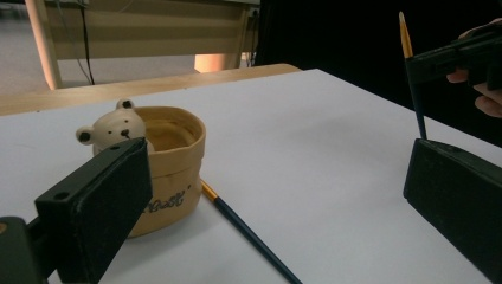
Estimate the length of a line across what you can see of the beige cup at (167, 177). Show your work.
Actual span ~ 9.6 cm
Edge pixels: (165, 227), (171, 106)
Span in pixels = sqrt((171 - 165)**2 + (227 - 106)**2) = 121 px
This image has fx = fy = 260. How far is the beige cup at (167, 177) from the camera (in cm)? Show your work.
Distance = focal length * actual span / span in pixels = 260 * 9.6 / 121 = 20.6 cm
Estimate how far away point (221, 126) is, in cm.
34.9
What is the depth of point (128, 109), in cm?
15.0
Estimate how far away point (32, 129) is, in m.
0.271
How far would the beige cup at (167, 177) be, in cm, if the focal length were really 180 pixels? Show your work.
Distance = focal length * actual span / span in pixels = 180 * 9.6 / 121 = 14.3 cm
